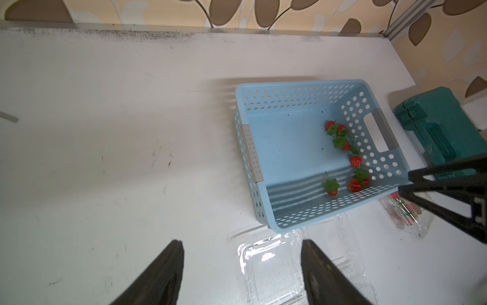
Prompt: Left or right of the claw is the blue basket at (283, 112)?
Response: right

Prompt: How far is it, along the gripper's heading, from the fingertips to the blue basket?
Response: 30.8 cm

